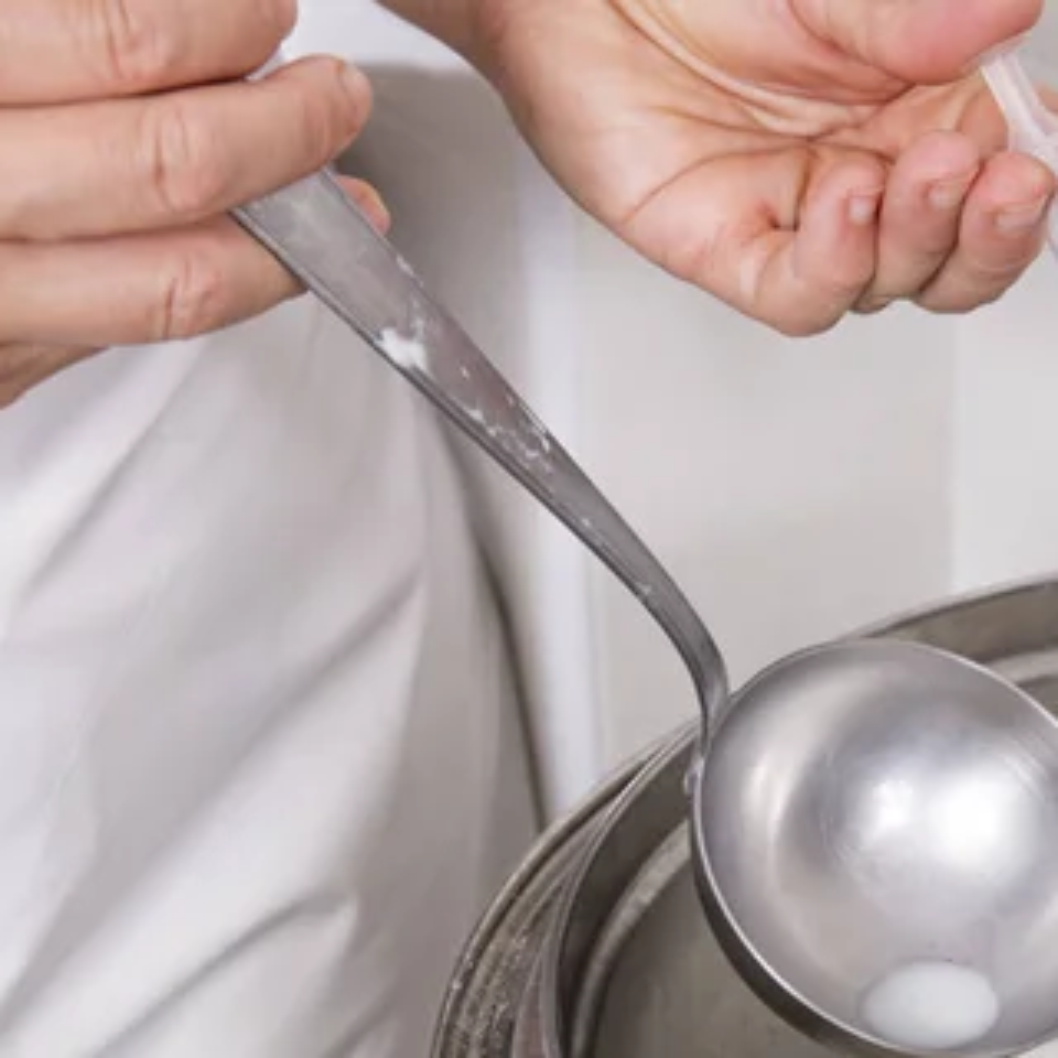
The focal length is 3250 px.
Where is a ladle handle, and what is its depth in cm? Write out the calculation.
Position in the image: (467, 391)
Endpoints: (282, 193), (725, 695)
Span in the image = √((725 - 282)² + (695 - 193)²) = 670 px
Actual span ≈ 12.4 cm
Depth = focal length × actual span / span in the image = 3250 × 12.4 / 670 = 60.1 cm
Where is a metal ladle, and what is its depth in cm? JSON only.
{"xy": [818, 762], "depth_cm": 68.2}
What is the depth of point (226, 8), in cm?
54.4
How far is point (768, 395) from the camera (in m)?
0.86
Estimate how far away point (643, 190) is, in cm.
70.8
